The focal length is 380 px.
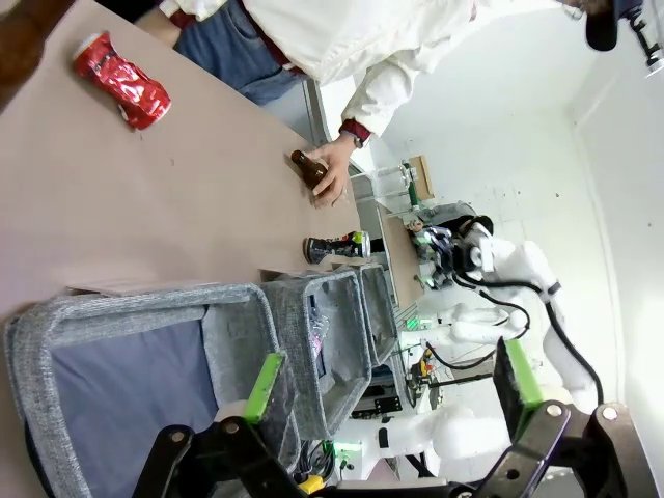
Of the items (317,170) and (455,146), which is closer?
(317,170)

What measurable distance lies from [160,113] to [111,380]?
28.1cm

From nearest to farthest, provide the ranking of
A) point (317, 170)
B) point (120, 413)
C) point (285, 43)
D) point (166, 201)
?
point (120, 413)
point (166, 201)
point (285, 43)
point (317, 170)

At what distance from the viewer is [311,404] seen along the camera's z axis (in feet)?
1.504

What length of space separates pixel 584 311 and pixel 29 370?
12.314 feet

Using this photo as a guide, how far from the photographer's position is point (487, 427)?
801 millimetres

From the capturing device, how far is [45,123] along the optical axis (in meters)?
0.263

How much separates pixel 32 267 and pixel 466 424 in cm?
91.6

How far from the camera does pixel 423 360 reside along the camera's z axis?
7.100 feet

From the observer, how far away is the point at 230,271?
1.691 ft

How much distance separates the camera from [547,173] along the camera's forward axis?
3.130 meters

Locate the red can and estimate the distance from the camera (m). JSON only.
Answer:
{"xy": [121, 79], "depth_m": 0.320}

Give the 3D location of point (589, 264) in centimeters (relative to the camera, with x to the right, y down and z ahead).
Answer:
(238.0, 8.6, 290.8)

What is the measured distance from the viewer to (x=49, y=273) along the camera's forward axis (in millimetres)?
256

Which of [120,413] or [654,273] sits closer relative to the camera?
[120,413]

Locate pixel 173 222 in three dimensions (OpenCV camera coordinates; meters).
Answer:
(-0.191, -0.039, 0.425)

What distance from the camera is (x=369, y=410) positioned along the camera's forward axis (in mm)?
2038

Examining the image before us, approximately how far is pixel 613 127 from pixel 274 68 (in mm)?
2956
